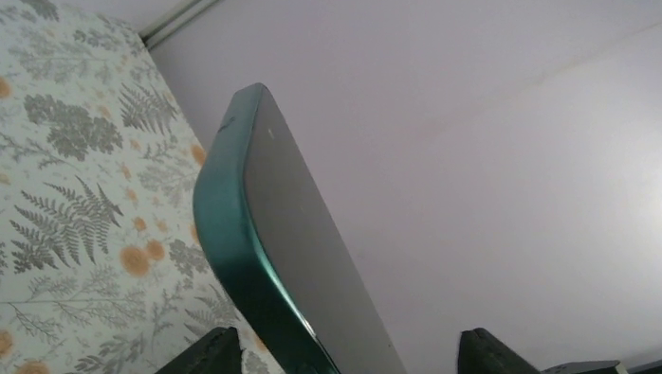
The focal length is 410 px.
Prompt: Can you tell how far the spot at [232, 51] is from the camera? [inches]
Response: 31.4 inches

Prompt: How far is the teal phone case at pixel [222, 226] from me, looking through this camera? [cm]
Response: 5.5 centimetres

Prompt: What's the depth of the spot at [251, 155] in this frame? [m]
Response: 0.069 metres

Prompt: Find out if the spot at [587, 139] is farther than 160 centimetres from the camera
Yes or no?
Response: No

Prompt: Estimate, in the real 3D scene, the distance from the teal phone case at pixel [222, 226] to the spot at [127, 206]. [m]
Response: 0.543 metres

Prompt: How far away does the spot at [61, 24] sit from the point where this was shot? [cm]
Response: 59.3 centimetres

